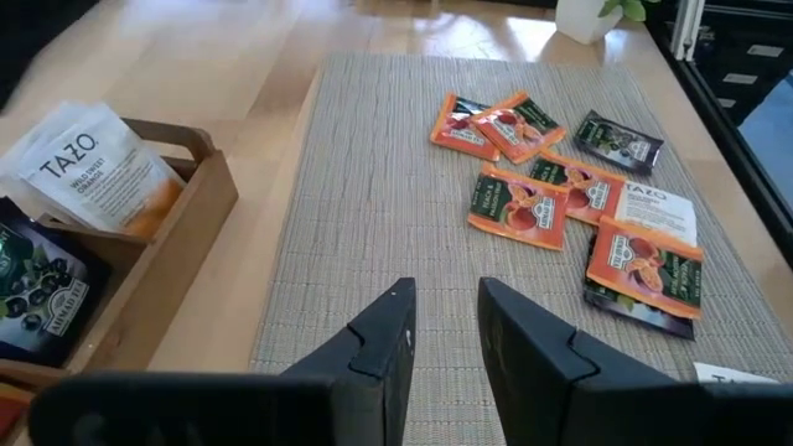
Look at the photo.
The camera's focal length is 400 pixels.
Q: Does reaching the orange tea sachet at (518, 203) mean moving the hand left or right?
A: Right for the orange tea sachet at (518, 203).
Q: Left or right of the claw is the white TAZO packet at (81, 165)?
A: For the white TAZO packet at (81, 165), it's left.
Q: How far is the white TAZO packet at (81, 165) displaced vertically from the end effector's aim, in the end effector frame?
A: That's 1.0 cm up, gripper frame.
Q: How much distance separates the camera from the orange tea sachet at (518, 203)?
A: Around 31.6 cm.
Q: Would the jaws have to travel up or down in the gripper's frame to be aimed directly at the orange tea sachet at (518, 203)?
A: Shift down.
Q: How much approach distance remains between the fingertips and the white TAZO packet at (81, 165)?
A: Approx. 13.0 cm.
